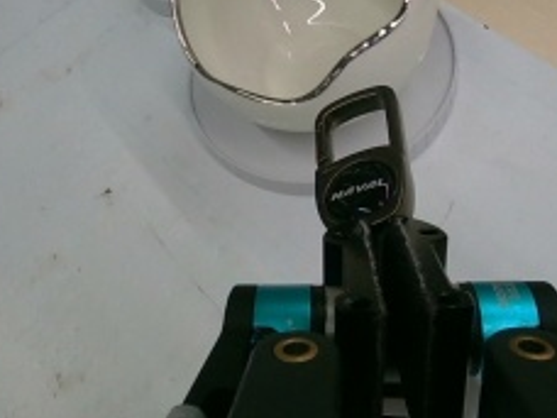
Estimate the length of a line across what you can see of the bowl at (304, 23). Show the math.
Actual size ≈ 12.4 cm
Edges: (179, 41), (428, 41)
Size in pixels = 428 − 179 = 249 px
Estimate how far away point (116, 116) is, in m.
0.354
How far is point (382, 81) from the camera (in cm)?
25.2
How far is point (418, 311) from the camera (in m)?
0.083
